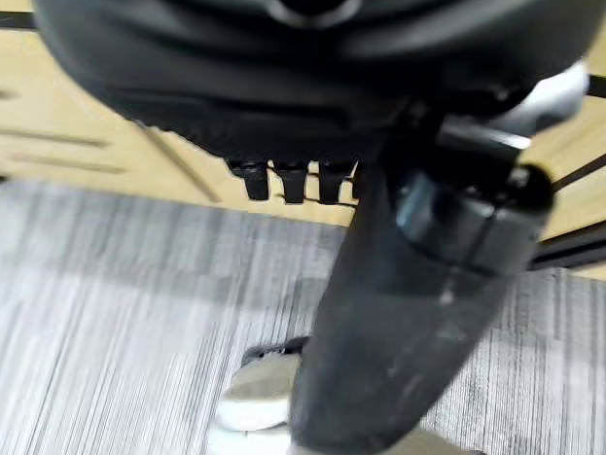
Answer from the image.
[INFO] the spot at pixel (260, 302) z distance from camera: 62.4 centimeters
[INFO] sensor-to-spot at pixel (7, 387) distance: 61.7 centimeters
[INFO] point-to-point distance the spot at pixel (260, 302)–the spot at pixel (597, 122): 56.9 centimeters
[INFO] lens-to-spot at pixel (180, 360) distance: 60.7 centimeters
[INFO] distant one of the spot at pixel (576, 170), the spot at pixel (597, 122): the spot at pixel (576, 170)
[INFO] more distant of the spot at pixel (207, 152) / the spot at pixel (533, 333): the spot at pixel (533, 333)
